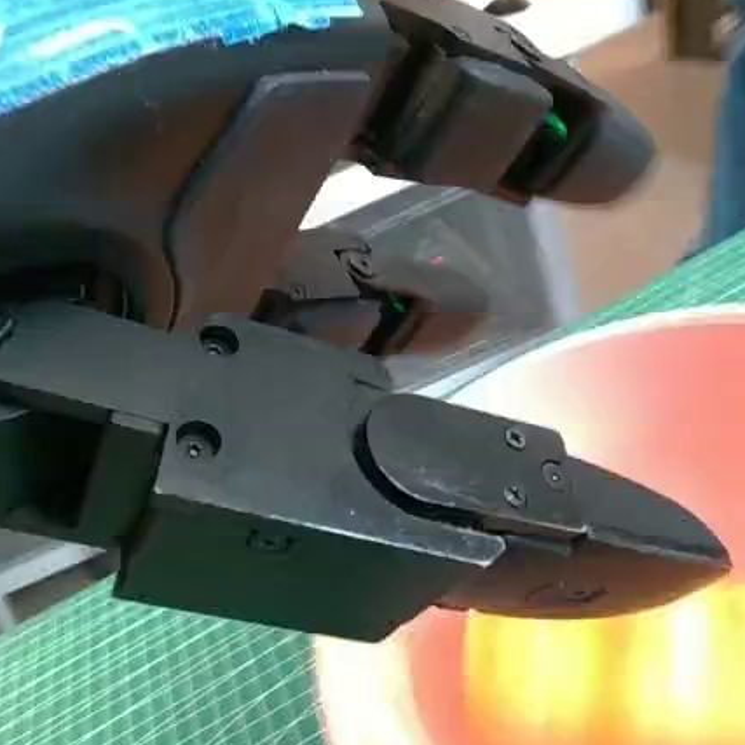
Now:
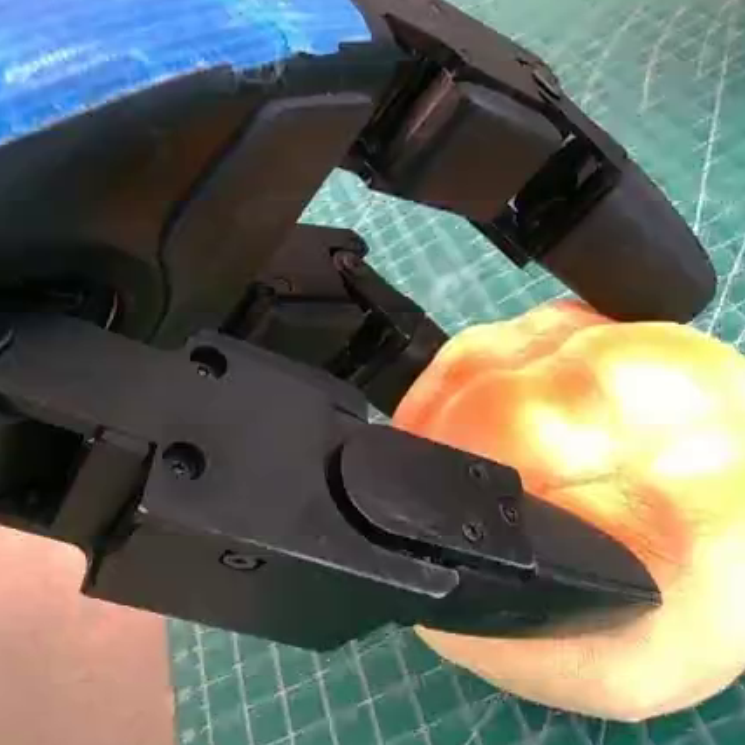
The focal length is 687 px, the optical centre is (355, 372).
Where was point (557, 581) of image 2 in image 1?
on the gripper
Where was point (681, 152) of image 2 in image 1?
out of view
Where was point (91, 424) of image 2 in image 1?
on the gripper
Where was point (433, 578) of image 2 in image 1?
on the gripper
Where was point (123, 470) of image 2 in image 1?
on the gripper
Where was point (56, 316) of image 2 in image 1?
on the gripper
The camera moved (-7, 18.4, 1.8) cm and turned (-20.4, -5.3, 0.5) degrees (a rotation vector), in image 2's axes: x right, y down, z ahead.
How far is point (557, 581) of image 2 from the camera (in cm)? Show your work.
Same point in image 1: it moves with the camera, so can't triangulate
Depth by eye ~ 8.2 cm
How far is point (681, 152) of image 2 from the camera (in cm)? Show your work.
Same point in image 1: out of view, so can't triangulate
Depth by eye ~ 20.4 cm
